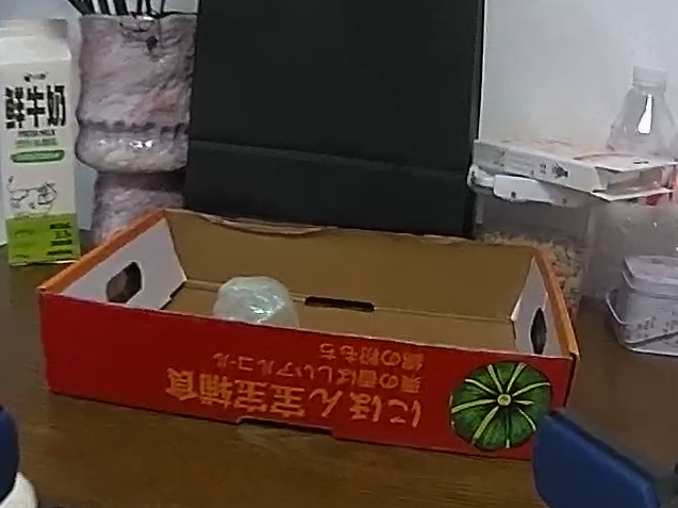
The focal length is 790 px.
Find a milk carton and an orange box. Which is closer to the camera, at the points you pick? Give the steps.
Milk carton: pixel (36, 66), depth ≈ 71.6 cm
Orange box: pixel (426, 382), depth ≈ 44.7 cm
Compare the depths: 44.7 < 71.6
Closer: orange box
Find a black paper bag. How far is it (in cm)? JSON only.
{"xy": [337, 66], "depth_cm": 66.8}
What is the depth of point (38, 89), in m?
0.721
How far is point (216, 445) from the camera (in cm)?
46.1
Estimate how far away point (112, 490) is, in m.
0.408
